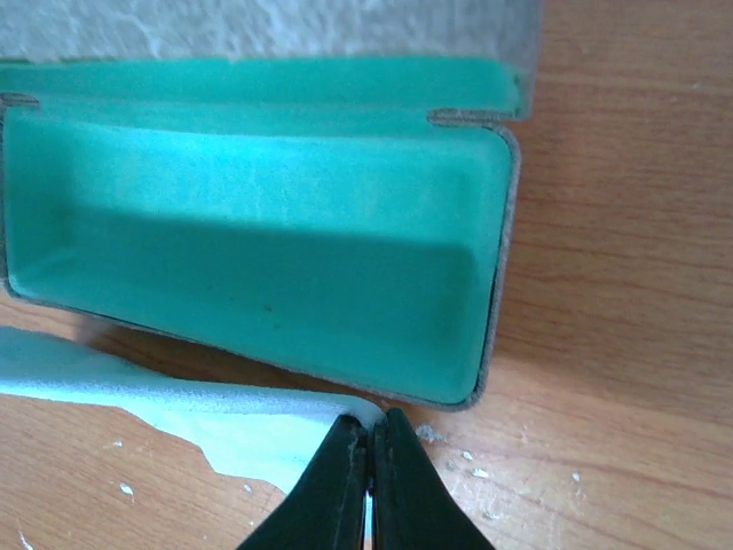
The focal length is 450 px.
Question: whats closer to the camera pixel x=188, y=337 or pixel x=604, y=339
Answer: Pixel x=604, y=339

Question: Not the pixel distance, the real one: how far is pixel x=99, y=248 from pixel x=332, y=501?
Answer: 137 millimetres

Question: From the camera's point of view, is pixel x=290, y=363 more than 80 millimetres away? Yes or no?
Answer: Yes

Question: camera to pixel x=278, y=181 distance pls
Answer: 128 millimetres

